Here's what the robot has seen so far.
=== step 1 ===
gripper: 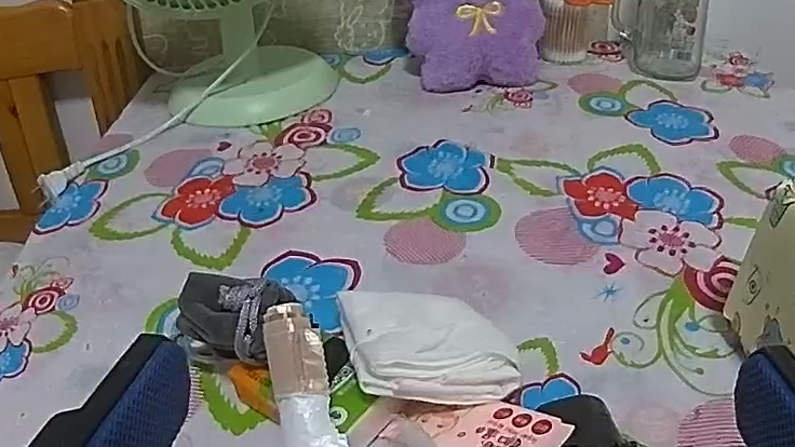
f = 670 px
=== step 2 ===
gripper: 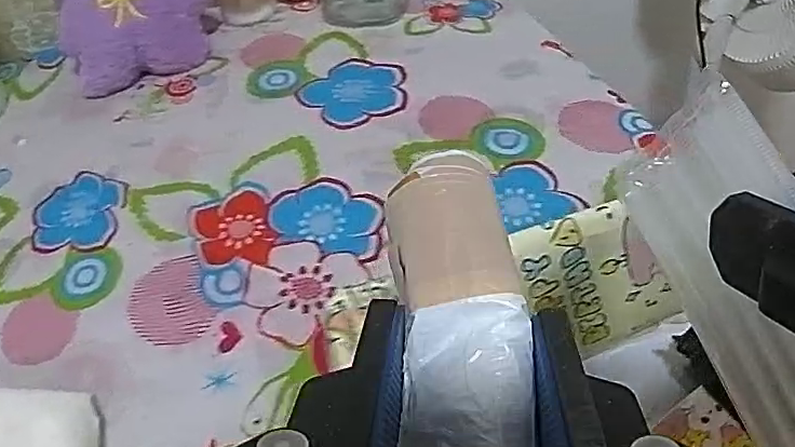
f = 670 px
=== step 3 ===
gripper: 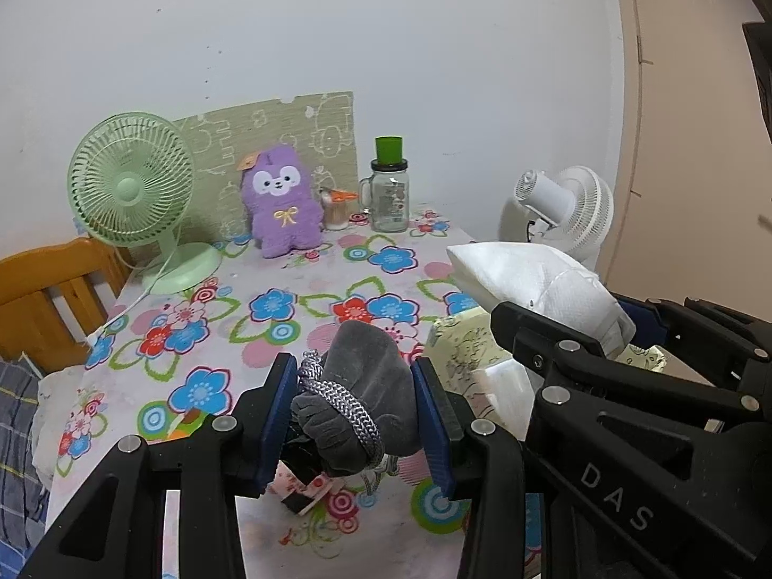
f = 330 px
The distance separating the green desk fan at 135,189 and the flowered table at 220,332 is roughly 245 millimeters.
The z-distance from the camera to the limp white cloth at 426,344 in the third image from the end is 283 millimeters.
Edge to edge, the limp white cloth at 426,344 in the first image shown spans 78 millimeters.
